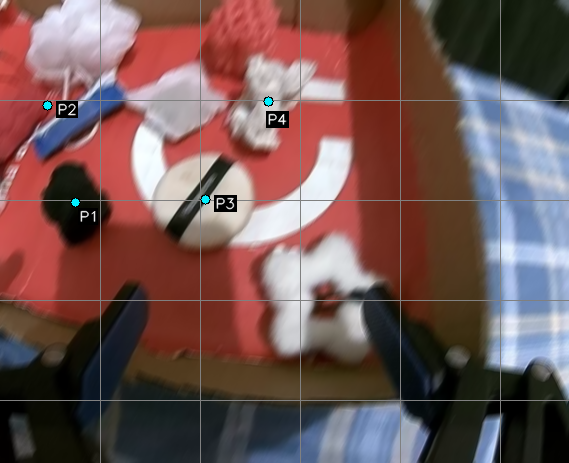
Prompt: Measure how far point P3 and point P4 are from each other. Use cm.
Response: 6 cm

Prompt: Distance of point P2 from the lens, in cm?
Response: 19 cm

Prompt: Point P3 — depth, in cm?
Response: 16 cm

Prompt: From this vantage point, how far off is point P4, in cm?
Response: 17 cm

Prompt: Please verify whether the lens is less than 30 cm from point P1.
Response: Yes

